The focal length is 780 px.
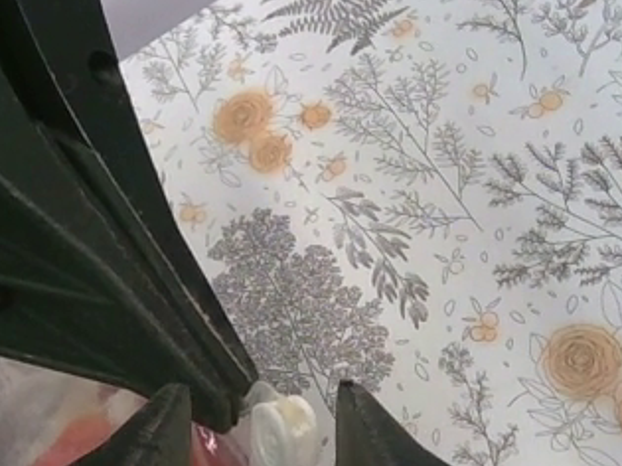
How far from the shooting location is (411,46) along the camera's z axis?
0.518 metres

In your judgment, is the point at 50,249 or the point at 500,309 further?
the point at 500,309

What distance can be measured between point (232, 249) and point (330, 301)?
0.265 feet

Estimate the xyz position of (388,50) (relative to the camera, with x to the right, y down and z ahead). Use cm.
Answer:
(5.0, -11.8, 52.3)

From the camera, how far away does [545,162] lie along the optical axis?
1.459 feet

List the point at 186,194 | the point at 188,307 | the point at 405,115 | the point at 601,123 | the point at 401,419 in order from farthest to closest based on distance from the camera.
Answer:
the point at 186,194, the point at 405,115, the point at 601,123, the point at 401,419, the point at 188,307

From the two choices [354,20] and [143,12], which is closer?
[354,20]

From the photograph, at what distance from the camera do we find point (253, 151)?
527 mm

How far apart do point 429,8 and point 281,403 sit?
0.420 meters

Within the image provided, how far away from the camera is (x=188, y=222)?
0.520 meters

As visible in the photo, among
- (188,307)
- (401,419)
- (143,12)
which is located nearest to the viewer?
(188,307)

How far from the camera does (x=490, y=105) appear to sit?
1.558 ft

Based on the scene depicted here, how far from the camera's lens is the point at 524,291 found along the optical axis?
1.363 ft

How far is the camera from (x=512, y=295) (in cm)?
41.6

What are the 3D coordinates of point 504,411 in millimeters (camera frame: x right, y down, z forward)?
(97, 90, 390)

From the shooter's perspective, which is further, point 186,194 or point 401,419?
point 186,194

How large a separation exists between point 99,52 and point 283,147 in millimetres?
349

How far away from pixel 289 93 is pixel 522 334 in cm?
23.4

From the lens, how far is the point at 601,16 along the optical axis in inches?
18.72

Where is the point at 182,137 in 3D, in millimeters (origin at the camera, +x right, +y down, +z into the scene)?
(-92, -67, 557)

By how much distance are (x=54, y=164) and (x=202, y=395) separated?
0.057 m

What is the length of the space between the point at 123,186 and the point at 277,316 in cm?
30.4

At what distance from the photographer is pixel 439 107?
0.488m
